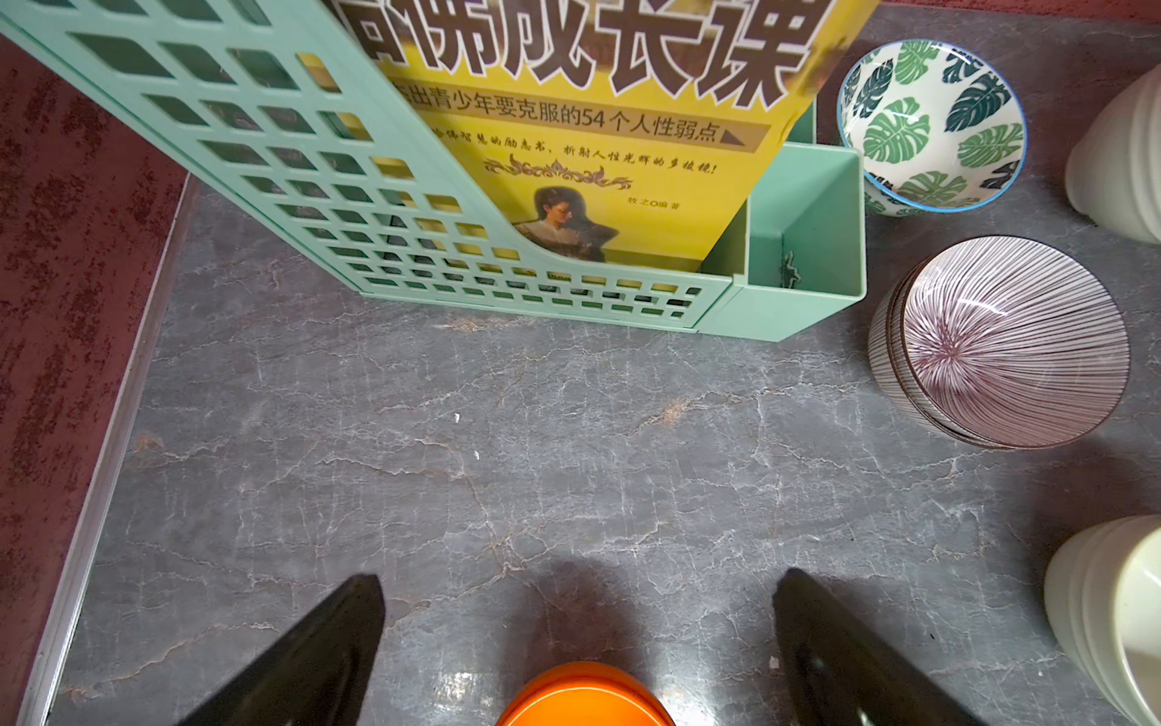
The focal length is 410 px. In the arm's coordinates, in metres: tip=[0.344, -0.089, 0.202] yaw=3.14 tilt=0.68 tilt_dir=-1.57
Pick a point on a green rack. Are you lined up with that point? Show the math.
Green rack: pixel (251, 156)
Spot straight below the gripper: (577, 501)
Gap right in the picture ≈ -0.131 m
Gap up in the picture ≈ 0.141 m
Picture right, in the arm's axes = (cos(yaw), sin(yaw)) = (cos(3.14), sin(3.14)) = (-1.000, 0.002)
Picture up, in the arm's axes = (-sin(yaw), cos(yaw)) = (-0.002, -1.000)
Move = gap right · picture right + gap up · picture up = -0.131 · (-1.000, 0.002) + 0.141 · (-0.002, -1.000) = (0.131, -0.141) m
Target = tip + move = (0.344, -0.089) + (0.131, -0.141) = (0.475, -0.230) m
Length of the move = √(0.131² + (-0.141)²) = 0.192 m
Lined up (within 0.02 m)? 0.192 ≥ 0.02, so no
